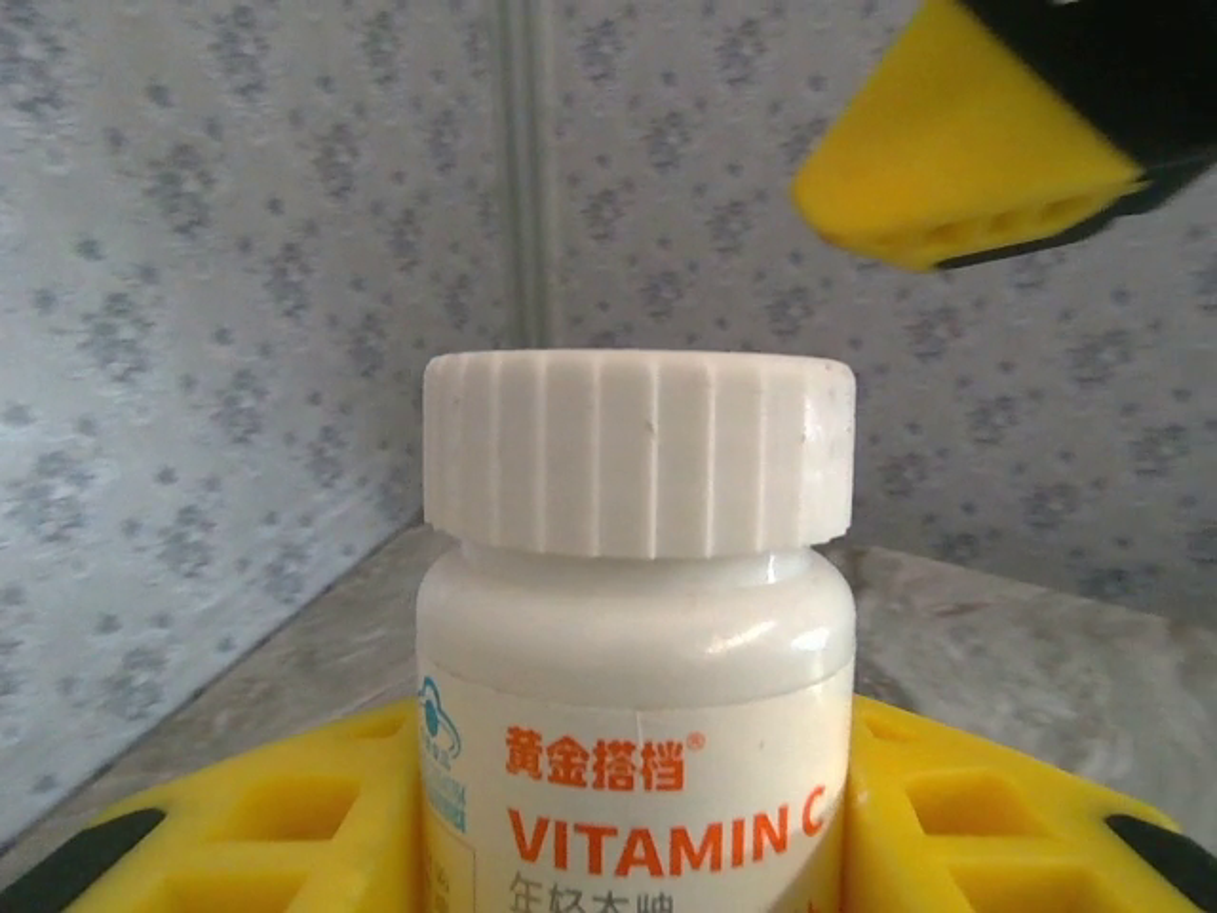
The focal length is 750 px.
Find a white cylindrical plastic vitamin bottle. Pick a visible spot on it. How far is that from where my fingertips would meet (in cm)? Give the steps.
Where the fingertips would meet: at (628, 738), depth ≈ 9.3 cm
White cylindrical plastic vitamin bottle: at (636, 628), depth ≈ 5.6 cm
Forward = object depth - fingertip depth = 5.6 - 9.3 = -3.7 cm
Right of the fingertips ≈ 0.0 cm
Down from the fingertips ≈ -2.2 cm
Straight-line distance = sqrt(forward^2 + right^2 + down^2) = sqrt((-3.7)^2 + 0.0^2 + (-2.2)^2) = 4.3 cm
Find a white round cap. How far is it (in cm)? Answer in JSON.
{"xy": [560, 451], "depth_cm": 5.5}
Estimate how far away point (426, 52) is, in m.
0.545
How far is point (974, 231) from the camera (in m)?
0.150
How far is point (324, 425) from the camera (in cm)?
53.3
